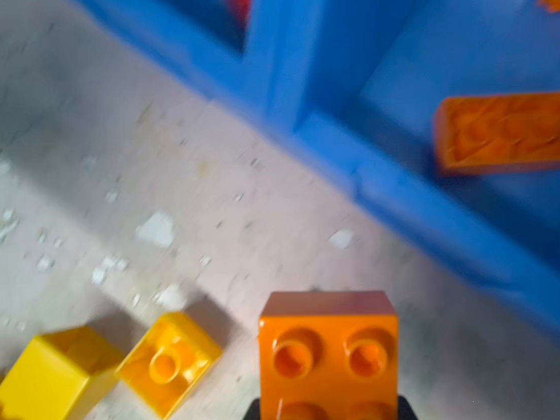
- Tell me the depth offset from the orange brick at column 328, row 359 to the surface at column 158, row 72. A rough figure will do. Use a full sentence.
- The camera's distance to the surface at column 158, row 72 is greater than its distance to the orange brick at column 328, row 359 by 5 inches.
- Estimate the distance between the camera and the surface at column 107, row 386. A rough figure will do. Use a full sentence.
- The range from the camera to the surface at column 107, row 386 is 7 inches.
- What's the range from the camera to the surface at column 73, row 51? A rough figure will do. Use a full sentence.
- Relative to the camera, the surface at column 73, row 51 sits at a depth of 9 inches.
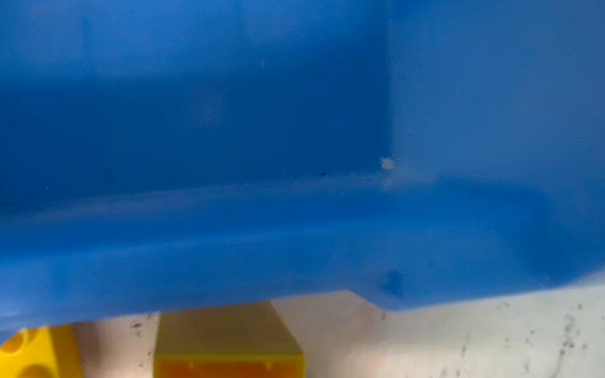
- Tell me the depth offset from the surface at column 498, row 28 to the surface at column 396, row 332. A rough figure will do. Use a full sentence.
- The camera's distance to the surface at column 396, row 332 is greater than its distance to the surface at column 498, row 28 by 2 inches.
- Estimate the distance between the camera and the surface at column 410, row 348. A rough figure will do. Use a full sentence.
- The range from the camera to the surface at column 410, row 348 is 6 inches.
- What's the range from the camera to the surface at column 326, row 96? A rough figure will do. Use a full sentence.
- Relative to the camera, the surface at column 326, row 96 sits at a depth of 5 inches.
